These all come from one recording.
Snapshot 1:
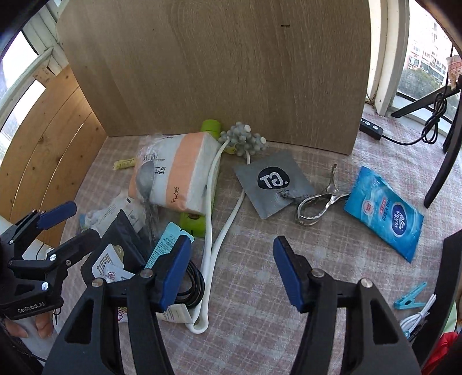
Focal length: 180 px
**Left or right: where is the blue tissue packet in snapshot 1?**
right

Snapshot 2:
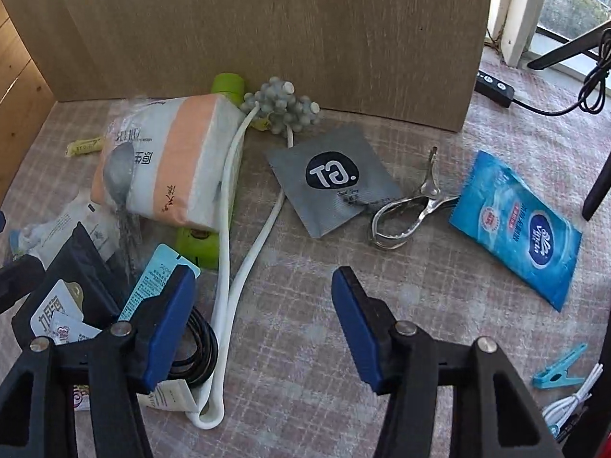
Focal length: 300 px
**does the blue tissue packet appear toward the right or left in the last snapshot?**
right

